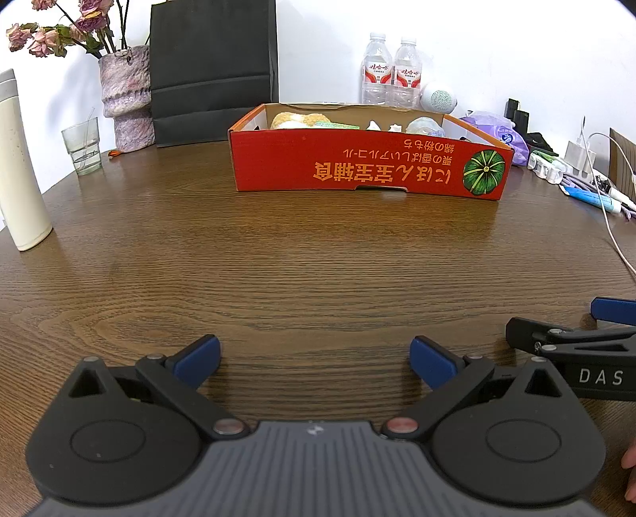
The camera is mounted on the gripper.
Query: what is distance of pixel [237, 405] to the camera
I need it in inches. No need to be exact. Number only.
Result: 5
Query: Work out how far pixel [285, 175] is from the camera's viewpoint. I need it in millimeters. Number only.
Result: 302
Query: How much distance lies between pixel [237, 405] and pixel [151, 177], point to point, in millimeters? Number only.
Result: 375
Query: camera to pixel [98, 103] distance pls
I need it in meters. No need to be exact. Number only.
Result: 0.53
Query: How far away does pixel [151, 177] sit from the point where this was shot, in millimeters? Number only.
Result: 374
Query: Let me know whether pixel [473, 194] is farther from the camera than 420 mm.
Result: No
